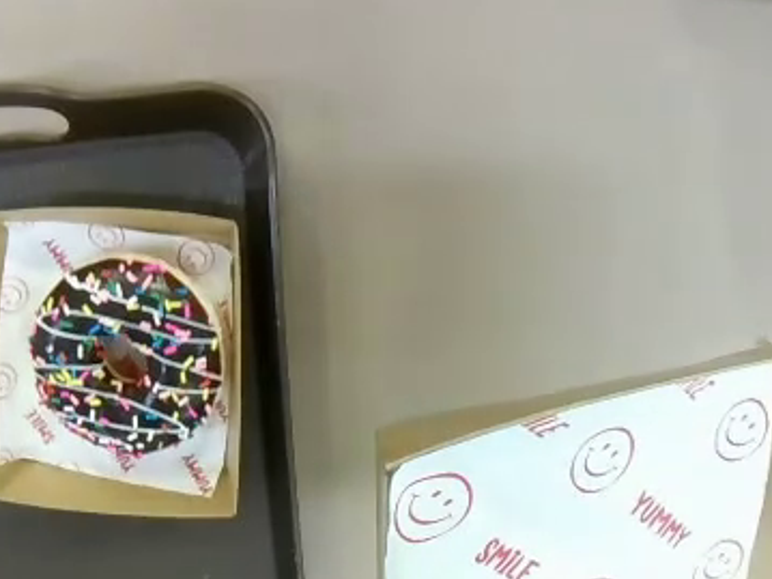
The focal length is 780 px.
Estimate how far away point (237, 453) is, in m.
0.364
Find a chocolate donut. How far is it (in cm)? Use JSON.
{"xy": [127, 349], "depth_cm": 33.8}
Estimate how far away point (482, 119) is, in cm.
34.9
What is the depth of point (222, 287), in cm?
33.4
